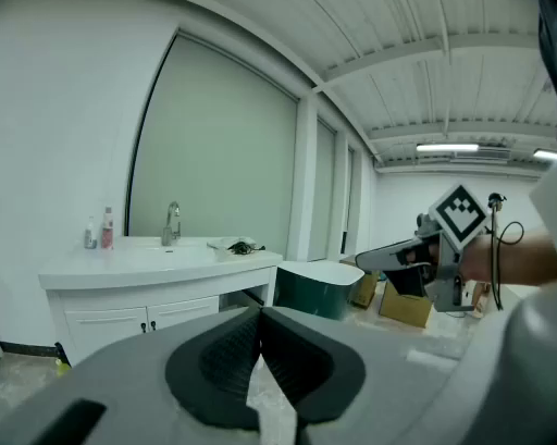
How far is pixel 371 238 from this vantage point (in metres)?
3.997

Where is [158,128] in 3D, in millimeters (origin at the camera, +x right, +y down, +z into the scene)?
(-792, -648, 852)

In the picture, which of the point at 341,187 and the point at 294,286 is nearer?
the point at 294,286

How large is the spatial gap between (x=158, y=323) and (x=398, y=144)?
449.8 cm

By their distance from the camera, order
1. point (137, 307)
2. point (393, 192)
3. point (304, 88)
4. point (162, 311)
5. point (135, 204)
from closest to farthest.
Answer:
1. point (137, 307)
2. point (162, 311)
3. point (135, 204)
4. point (304, 88)
5. point (393, 192)

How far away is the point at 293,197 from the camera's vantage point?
1.886 m

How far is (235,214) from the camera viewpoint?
136.3 centimetres

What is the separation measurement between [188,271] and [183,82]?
138.2cm

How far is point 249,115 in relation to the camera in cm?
138.5

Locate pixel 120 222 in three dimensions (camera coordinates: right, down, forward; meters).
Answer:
(-0.831, -0.007, 0.640)

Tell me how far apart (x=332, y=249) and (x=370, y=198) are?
1943 mm

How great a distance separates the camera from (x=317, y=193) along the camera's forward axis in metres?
2.258

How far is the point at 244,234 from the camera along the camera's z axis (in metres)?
1.446

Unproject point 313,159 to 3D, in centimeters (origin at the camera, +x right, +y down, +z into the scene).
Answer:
(43.3, -75.9, 191.4)

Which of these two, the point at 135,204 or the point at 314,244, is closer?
the point at 135,204

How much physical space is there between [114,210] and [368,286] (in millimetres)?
2427

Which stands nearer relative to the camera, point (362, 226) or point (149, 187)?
point (149, 187)

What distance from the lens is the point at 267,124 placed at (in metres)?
1.548

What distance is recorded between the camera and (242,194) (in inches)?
55.11

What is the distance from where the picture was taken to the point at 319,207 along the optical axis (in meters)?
2.323

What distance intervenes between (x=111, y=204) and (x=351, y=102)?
3.126 m

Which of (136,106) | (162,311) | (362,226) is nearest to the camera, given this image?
(162,311)

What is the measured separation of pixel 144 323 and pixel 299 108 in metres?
2.463
